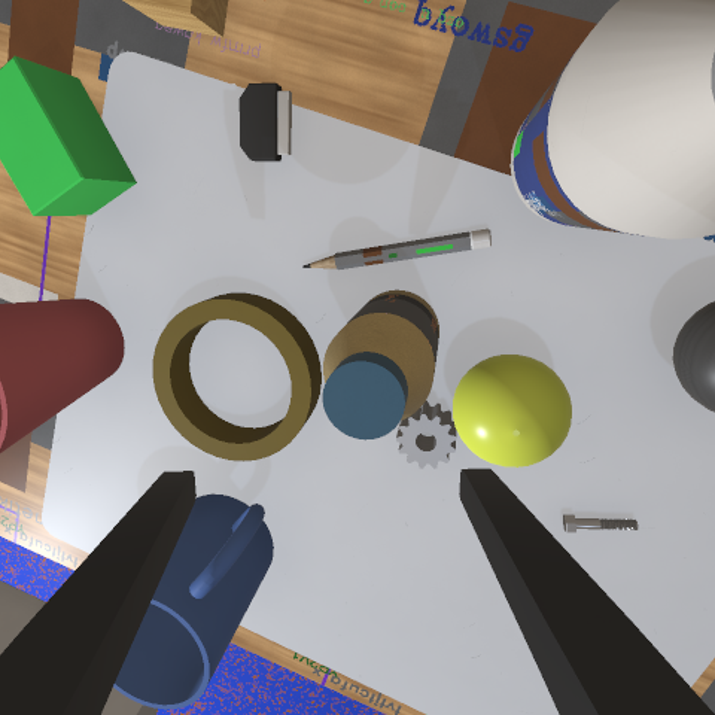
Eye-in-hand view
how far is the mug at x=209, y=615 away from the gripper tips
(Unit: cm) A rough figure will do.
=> 17 cm.
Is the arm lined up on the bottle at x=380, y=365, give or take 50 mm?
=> Yes.
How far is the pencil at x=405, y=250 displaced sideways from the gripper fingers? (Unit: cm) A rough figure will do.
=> Right: 4 cm.
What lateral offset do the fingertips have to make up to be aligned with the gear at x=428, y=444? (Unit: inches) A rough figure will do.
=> Right: 2 in.
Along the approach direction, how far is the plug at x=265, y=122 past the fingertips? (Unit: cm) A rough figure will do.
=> 16 cm.
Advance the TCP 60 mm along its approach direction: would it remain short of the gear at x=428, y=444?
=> Yes.
